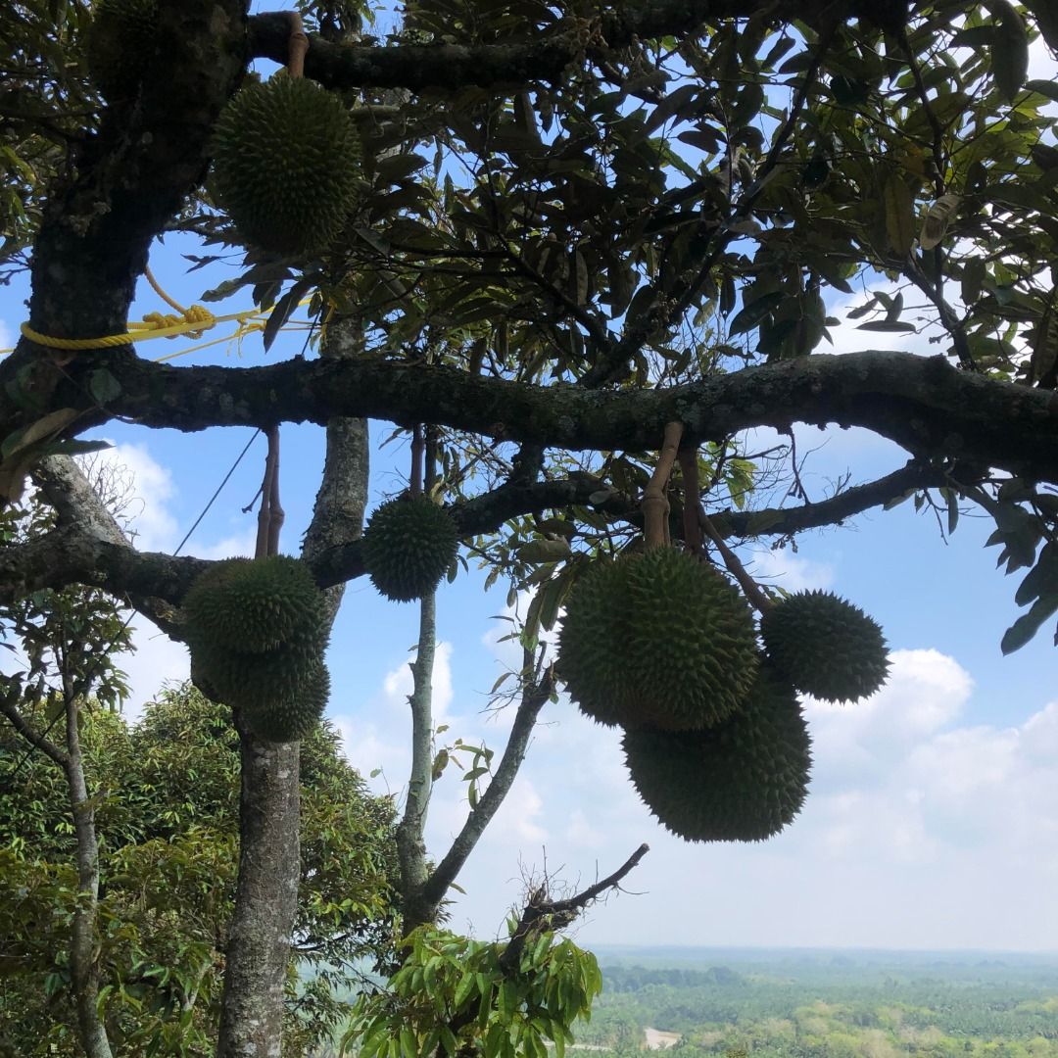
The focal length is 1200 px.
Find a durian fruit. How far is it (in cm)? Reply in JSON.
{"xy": [657, 643], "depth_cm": 95.3}
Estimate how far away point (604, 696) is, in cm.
97.6
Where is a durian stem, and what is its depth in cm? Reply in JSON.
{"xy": [269, 502], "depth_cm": 117.4}
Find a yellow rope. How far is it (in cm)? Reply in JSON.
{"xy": [142, 330], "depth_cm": 134.3}
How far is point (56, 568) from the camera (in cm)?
136.3
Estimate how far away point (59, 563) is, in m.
1.36
